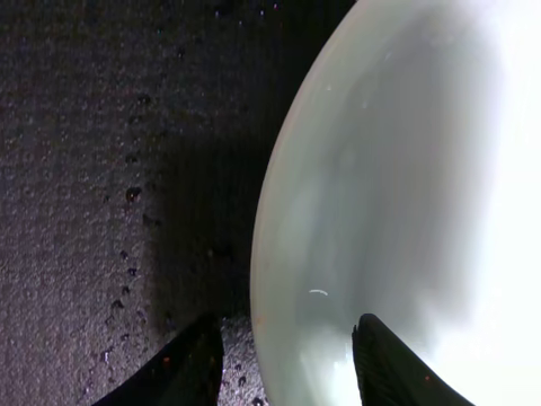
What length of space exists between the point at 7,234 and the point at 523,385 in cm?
15.1

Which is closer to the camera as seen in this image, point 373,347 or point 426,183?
point 373,347

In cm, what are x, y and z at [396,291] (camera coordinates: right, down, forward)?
(3.5, 2.4, 9.9)

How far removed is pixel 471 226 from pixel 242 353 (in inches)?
2.85

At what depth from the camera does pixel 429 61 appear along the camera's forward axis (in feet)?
0.297

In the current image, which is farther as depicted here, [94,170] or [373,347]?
[94,170]

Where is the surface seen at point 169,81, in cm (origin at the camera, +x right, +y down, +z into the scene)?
(-2.5, -3.0, 9.3)

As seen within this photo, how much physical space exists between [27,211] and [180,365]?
0.207 ft

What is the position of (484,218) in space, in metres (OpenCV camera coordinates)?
(0.058, 0.004, 0.097)

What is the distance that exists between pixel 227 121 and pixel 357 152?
35 mm

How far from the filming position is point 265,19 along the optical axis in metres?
0.090

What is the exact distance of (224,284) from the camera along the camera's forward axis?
10.0 centimetres

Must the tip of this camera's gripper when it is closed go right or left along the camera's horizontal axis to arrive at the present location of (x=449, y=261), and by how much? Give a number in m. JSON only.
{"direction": "right", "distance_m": 0.046}

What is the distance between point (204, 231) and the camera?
98 mm

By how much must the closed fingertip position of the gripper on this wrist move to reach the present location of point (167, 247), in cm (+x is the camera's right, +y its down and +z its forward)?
(-3.1, -2.2, 0.3)

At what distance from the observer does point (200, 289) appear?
0.100 m

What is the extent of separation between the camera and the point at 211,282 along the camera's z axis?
10.0 cm

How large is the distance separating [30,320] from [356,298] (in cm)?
8.9

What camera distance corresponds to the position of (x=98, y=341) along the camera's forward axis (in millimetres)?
102

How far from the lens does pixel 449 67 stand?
0.297 ft

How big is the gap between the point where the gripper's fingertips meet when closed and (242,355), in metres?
0.016

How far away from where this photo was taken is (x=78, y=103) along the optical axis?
9.4 centimetres

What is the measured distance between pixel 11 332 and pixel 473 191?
13.2 centimetres

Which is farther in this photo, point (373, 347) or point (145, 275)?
point (145, 275)
